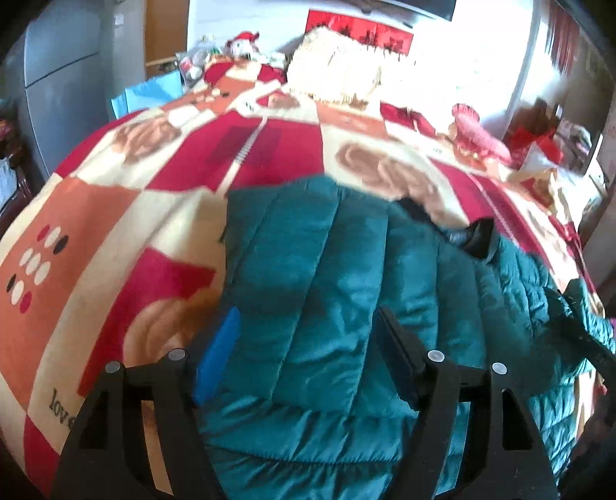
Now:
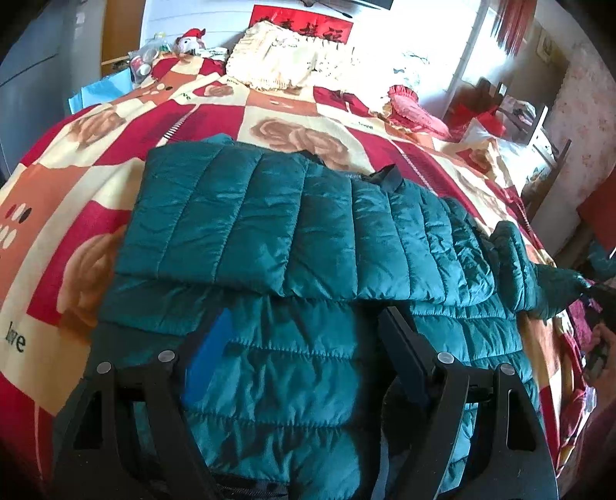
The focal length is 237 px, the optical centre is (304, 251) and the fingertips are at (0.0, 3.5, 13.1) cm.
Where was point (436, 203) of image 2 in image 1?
[530, 271]
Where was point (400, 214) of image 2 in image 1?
[510, 300]
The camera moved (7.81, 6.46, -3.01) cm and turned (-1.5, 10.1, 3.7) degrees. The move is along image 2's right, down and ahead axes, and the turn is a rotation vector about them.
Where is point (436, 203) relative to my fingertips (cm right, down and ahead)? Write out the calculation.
Same point in image 1: (530, 271)
Lens distortion: too large to triangulate
Depth ≈ 29.3 cm
Right of the camera ≈ 18.5 cm
Down from the camera ≈ -6.7 cm
From the fingertips = (right, down, depth) − fingertips = (18.5, -6.7, 29.3) − (0.0, 3.5, 13.1) = (18.5, -10.2, 16.2) cm
Would closing now pinch that exact spot? no
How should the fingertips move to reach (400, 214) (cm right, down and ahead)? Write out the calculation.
Same point in image 1: (510, 300)
Lens distortion: too large to triangulate
Depth ≈ 22.9 cm
Right of the camera ≈ 10.0 cm
Down from the camera ≈ -3.8 cm
From the fingertips = (right, down, depth) − fingertips = (10.0, -3.8, 22.9) − (0.0, 3.5, 13.1) = (10.0, -7.3, 9.8) cm
Would closing now pinch that exact spot? no
